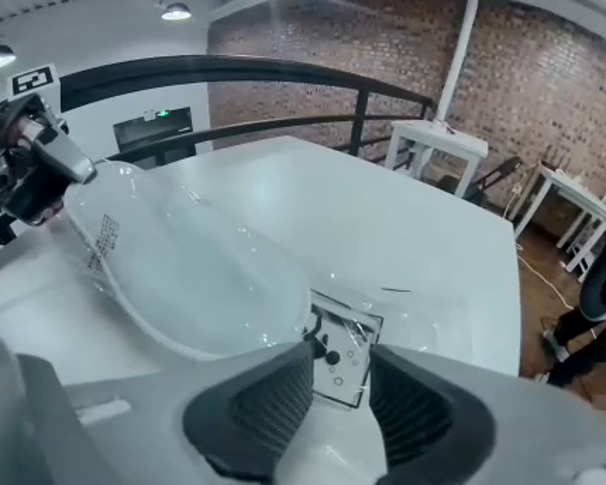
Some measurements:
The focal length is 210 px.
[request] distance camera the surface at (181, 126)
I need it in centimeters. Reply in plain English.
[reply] The depth is 438cm.
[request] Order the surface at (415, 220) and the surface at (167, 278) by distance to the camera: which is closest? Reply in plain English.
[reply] Closer: the surface at (167, 278)
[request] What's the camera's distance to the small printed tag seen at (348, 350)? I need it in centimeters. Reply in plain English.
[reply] Its depth is about 14cm.
